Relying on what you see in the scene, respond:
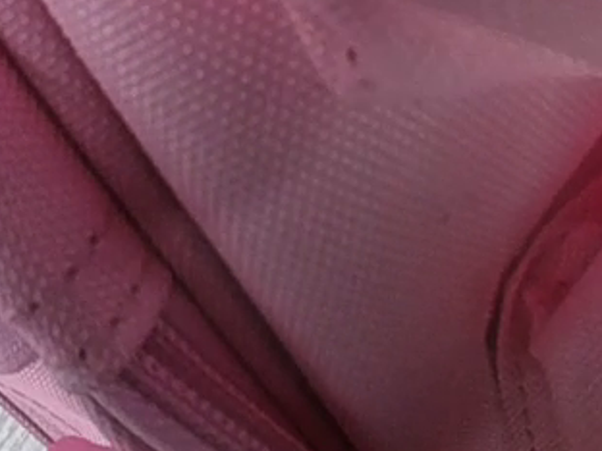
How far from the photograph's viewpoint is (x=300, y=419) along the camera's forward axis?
74mm

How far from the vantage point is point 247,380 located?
0.229 ft

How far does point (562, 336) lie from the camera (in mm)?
71

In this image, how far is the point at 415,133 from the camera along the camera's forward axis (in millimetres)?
63

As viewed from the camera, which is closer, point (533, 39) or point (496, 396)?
point (533, 39)

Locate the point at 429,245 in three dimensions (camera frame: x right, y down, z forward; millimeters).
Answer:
(14, 2, 69)

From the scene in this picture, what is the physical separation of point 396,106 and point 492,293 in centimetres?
2.6

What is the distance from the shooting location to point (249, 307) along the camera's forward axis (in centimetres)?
6.9

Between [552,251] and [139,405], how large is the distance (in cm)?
4.8

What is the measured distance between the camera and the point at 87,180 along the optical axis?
0.211 ft

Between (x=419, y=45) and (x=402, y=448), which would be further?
(x=402, y=448)

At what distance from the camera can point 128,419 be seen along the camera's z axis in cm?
6.4

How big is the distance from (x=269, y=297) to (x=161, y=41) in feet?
0.09

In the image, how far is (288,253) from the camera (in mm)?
67

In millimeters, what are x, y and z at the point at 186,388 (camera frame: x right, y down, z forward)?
(-12, 17, 66)

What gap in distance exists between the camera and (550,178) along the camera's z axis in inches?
2.68

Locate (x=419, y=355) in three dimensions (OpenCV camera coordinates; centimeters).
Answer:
(1.4, 1.5, 7.4)

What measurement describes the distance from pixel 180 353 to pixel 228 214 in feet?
0.05

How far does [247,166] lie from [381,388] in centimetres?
3.1

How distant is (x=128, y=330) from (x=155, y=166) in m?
0.02

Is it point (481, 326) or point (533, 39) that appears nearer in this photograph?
point (533, 39)
